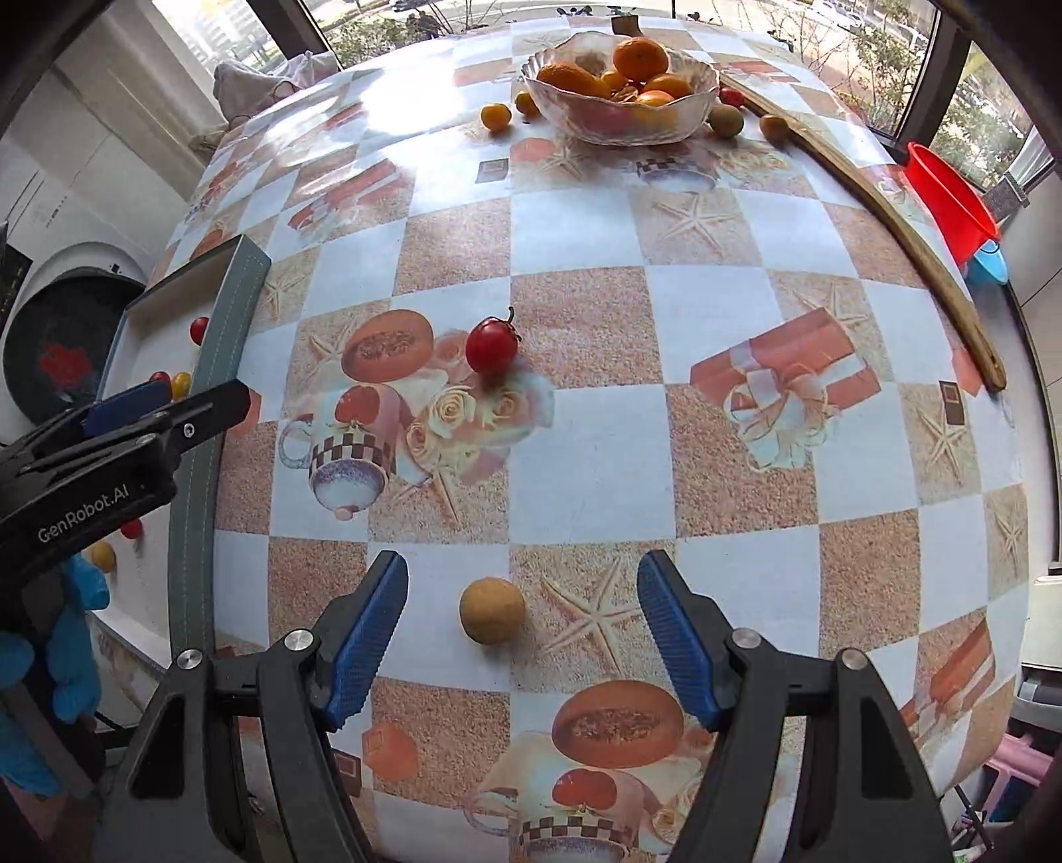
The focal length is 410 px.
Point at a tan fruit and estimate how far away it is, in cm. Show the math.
Location: (492, 609)
Edge pixels: (458, 611), (526, 611)
Apparent span = 526 - 458 = 68 px
Real span ≈ 2.4 cm
Distance from the camera = focal length * real span / apparent span = 410 * 2.4 / 68 = 14.5 cm
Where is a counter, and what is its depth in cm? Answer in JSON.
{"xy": [598, 452], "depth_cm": 16.2}
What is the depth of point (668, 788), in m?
0.12
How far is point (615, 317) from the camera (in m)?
0.17
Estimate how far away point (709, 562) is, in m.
0.14
